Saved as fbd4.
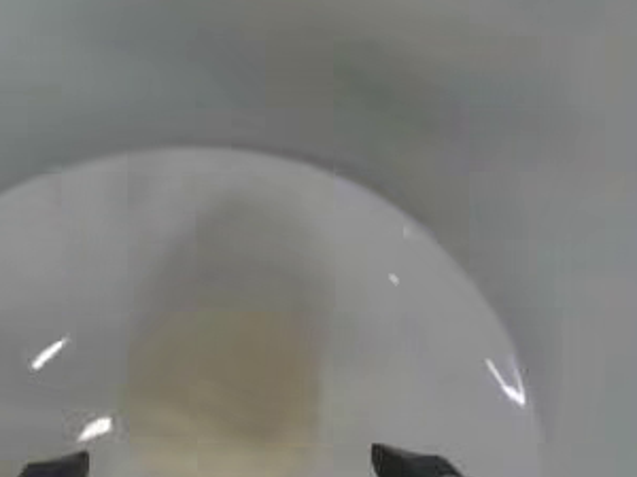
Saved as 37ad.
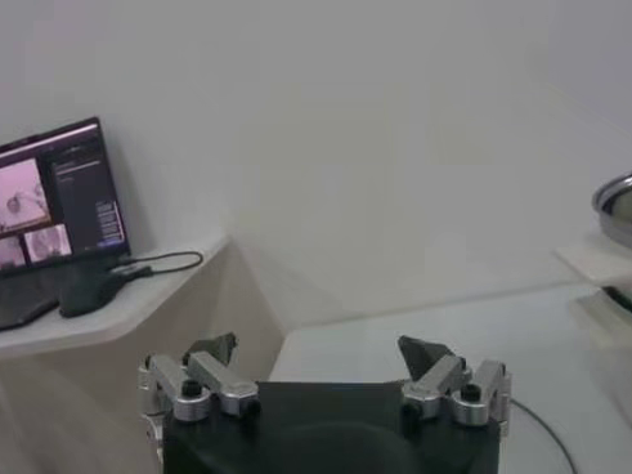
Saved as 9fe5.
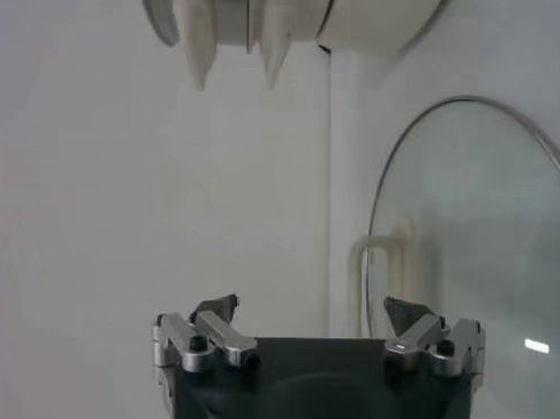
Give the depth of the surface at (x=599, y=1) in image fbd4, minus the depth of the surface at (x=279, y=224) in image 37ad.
-39.2 centimeters
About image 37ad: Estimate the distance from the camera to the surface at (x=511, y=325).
~62.6 centimeters
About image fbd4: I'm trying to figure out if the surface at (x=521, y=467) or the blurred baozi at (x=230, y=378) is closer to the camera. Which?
The blurred baozi at (x=230, y=378)
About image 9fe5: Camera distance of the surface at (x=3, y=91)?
~59.5 centimeters
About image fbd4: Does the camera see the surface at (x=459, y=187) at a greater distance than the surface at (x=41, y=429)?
Yes
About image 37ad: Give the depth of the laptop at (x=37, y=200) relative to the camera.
~78.1 centimeters
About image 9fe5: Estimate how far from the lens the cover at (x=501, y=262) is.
~21.7 centimeters
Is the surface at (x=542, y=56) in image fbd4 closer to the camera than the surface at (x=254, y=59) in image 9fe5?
Yes
